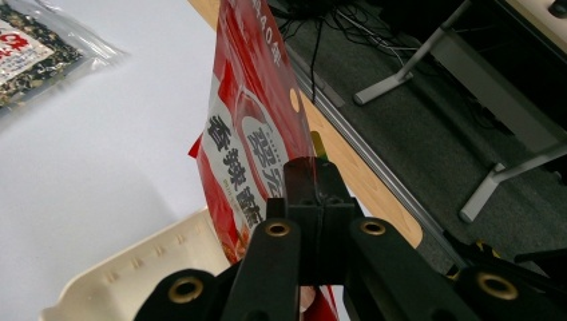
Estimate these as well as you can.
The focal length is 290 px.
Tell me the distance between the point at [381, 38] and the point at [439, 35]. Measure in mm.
508 mm.
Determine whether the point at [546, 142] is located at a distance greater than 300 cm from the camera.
No.
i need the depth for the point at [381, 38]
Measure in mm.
1859 mm.
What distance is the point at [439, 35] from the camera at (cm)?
140.1 cm.
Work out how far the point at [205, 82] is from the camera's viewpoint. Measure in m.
0.461 m.
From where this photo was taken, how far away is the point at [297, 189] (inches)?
3.4 in.
